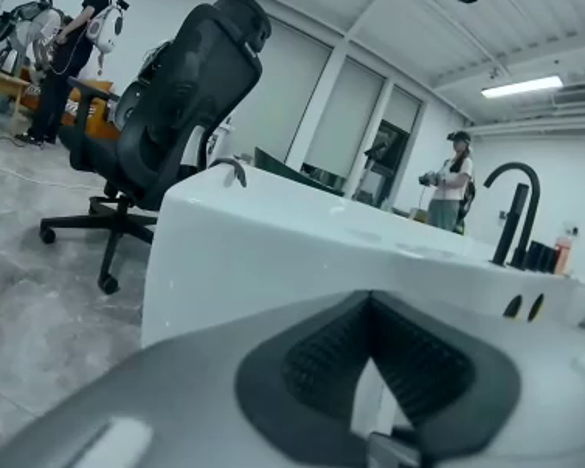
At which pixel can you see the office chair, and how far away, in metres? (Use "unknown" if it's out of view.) x=162, y=127, 0.76 m
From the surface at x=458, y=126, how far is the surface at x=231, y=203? ~4.87 m.
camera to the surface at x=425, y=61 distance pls ~2.49 m.
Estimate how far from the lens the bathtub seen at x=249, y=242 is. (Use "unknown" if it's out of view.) ~0.23 m.
